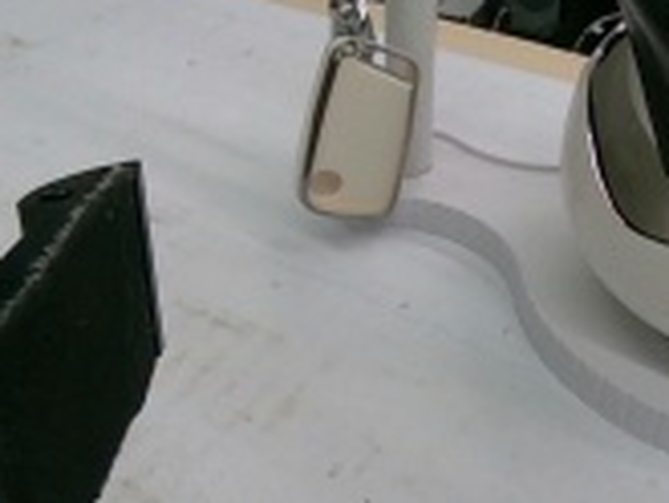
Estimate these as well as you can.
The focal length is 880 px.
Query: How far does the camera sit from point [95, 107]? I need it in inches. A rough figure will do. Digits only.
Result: 18
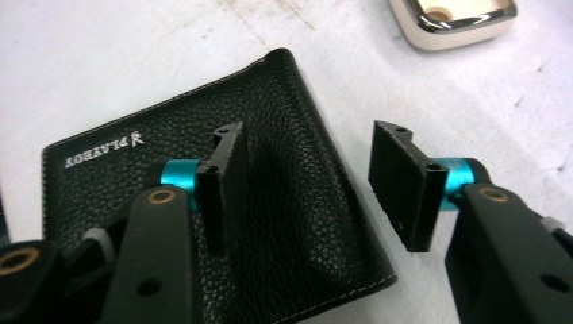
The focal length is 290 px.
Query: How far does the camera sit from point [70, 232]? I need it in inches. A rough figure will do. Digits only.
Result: 4
